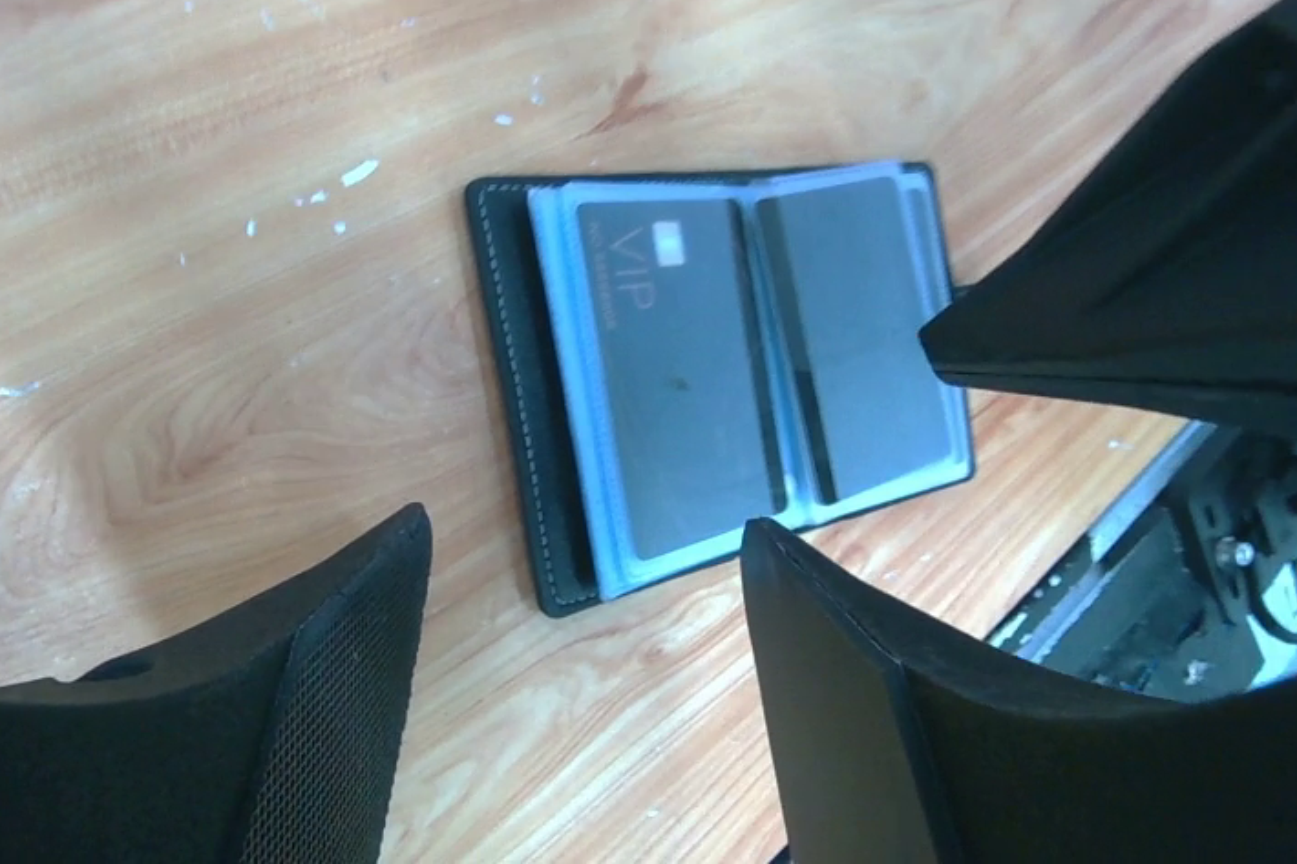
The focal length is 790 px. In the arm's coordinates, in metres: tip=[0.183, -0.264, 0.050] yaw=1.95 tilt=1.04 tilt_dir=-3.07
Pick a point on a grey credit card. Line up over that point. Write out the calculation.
Grey credit card: pixel (700, 466)
Where the gripper would land: (513, 524)
Gap right in the image ≈ 0.047 m
Gap up in the image ≈ 0.015 m
Image right, in the arm's axes = (cos(yaw), sin(yaw)) = (cos(1.95), sin(1.95)) = (-0.370, 0.929)
Image up, in the arm's axes = (-sin(yaw), cos(yaw)) = (-0.929, -0.370)
Move = gap right × image right + gap up × image up = 0.047 × (-0.370, 0.929) + 0.015 × (-0.929, -0.370) = (-0.031, 0.038) m
Goal = tip + move = (0.183, -0.264) + (-0.031, 0.038) = (0.152, -0.226) m
Distance to move = √((-0.031)² + 0.038²) = 0.049 m
Lined up before the move (within 0.02 m)? 0.049 ≥ 0.02, so no
